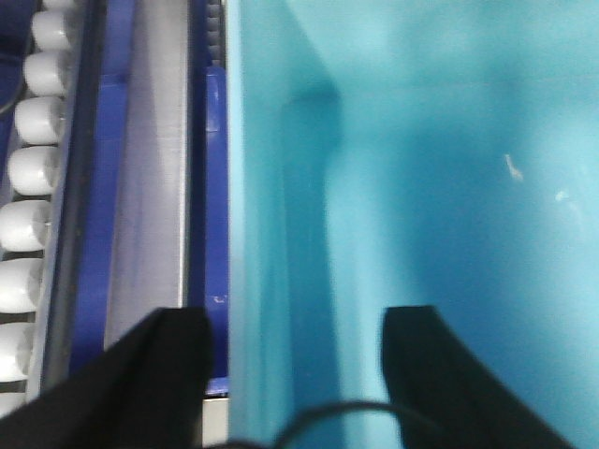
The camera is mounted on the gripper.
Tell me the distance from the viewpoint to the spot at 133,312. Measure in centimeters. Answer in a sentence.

I'd say 21.2 centimeters.

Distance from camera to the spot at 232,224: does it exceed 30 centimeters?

No.

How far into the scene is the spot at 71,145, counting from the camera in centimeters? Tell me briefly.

About 28.8 centimeters from the camera.

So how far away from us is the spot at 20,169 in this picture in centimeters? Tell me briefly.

27.1 centimeters.

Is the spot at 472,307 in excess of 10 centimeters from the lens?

Yes.

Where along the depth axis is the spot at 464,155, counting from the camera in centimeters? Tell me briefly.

About 22.3 centimeters from the camera.

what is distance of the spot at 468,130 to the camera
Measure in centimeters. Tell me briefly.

Estimated at 22.6 centimeters.

